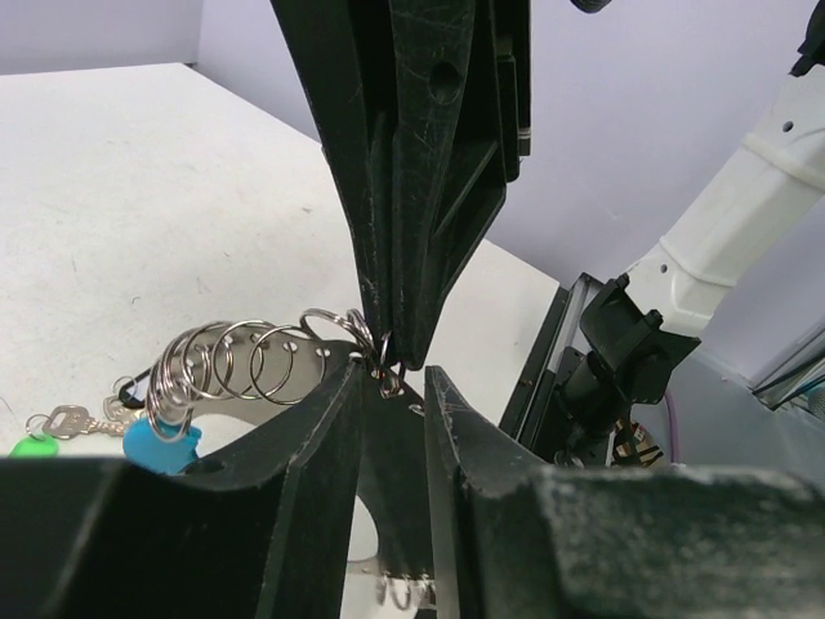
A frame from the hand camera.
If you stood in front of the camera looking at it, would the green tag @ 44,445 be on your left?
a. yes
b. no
b. no
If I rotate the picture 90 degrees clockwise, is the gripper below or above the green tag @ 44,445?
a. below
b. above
a. below
